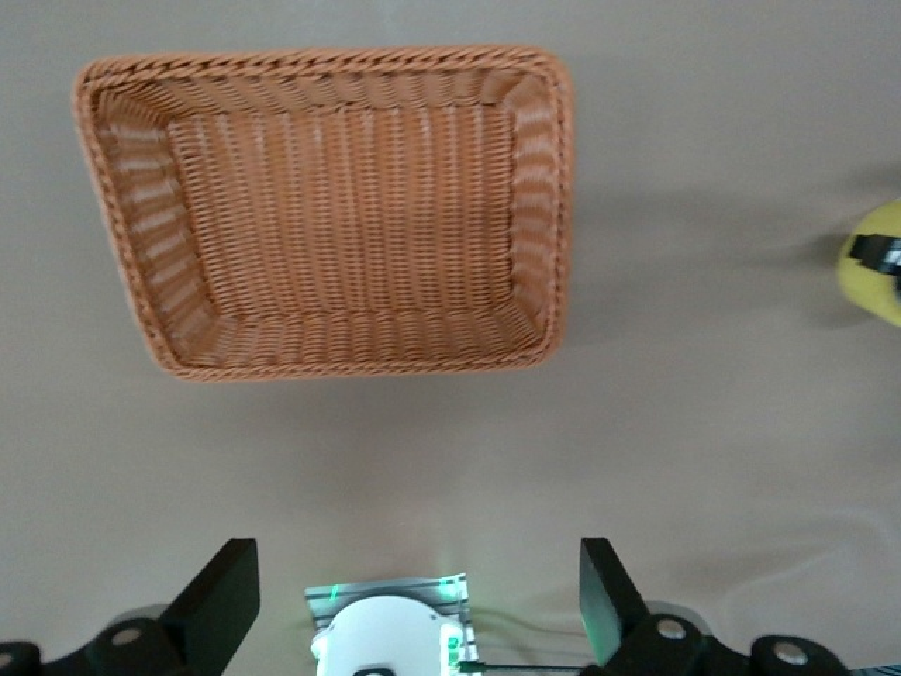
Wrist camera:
A ruler laid along the brown basket would read about 0.339 m.
